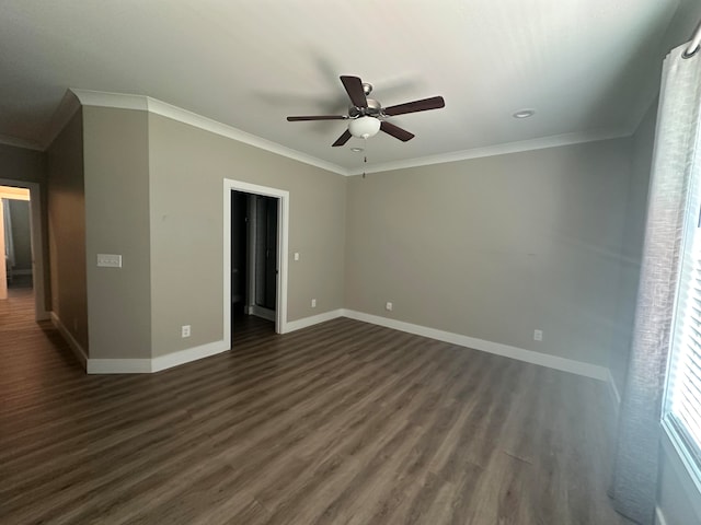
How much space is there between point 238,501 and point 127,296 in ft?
7.68

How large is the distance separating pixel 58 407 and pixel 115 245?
1.46 meters

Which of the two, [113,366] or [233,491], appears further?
[113,366]

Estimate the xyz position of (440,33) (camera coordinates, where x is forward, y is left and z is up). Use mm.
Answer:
(1782, -560, 1421)

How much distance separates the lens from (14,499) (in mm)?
1542

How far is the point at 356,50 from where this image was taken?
6.45 feet

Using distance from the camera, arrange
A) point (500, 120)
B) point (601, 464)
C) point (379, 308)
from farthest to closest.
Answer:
point (379, 308)
point (500, 120)
point (601, 464)

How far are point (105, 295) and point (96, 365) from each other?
731 mm

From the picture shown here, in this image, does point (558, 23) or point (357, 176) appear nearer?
point (558, 23)

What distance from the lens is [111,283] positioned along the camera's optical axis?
2902 millimetres

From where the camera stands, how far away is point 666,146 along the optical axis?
57.5 inches

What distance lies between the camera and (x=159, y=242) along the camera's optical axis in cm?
301

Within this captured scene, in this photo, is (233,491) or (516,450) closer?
(233,491)

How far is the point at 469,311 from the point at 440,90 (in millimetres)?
2845

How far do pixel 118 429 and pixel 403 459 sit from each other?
209cm

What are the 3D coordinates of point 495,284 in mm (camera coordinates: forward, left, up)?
(3867, -1950, -302)

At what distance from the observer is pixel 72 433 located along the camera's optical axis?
2.08m

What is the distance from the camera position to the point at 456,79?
2.27m

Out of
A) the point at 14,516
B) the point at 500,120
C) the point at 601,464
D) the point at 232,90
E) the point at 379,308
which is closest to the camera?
the point at 14,516

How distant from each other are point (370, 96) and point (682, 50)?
1.91 m

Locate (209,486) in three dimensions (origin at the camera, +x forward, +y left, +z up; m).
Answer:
(1.68, 0.82, -1.31)

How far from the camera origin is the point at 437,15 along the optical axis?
164 cm

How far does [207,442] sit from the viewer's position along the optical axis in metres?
2.04
